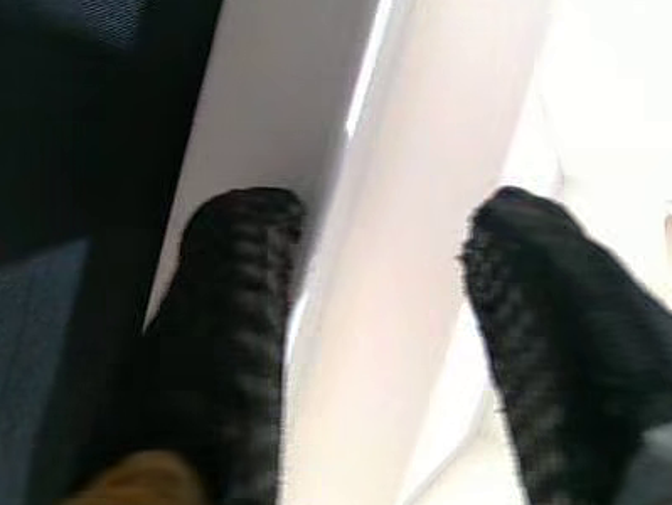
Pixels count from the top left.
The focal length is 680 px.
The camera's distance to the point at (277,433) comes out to 7 centimetres.
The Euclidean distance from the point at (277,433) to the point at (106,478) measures 2 centimetres.
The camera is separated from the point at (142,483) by 7 centimetres.
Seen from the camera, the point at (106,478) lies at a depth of 7 centimetres.
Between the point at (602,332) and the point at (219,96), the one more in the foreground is the point at (602,332).
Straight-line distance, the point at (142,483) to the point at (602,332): 5 centimetres.
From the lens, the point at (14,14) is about 10 centimetres away.
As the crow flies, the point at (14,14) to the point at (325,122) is 5 centimetres.
